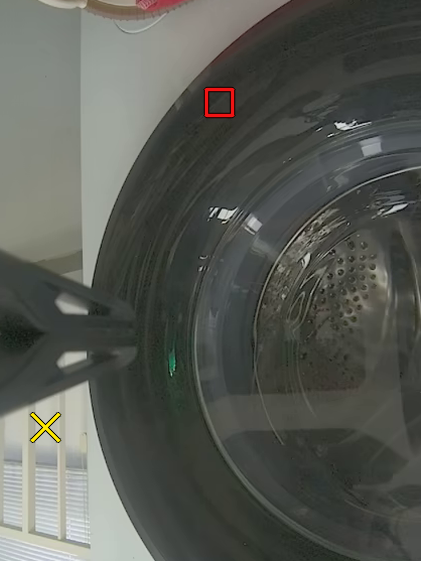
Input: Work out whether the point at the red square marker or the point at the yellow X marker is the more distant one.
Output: The point at the yellow X marker, I'd say.
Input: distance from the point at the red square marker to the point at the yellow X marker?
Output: ~1551 mm
